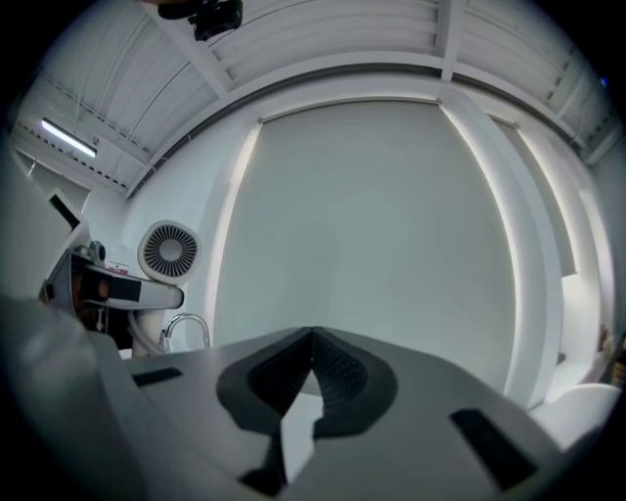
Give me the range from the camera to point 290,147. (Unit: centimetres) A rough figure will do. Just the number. 84
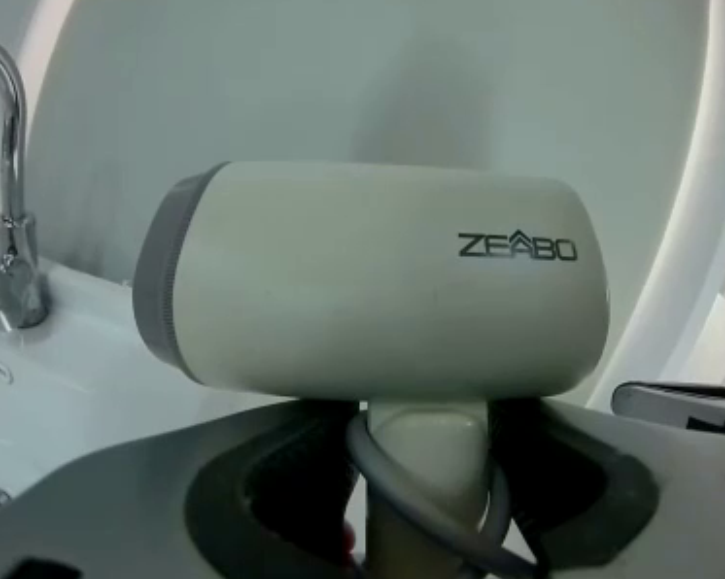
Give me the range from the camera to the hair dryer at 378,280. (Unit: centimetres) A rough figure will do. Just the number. 6
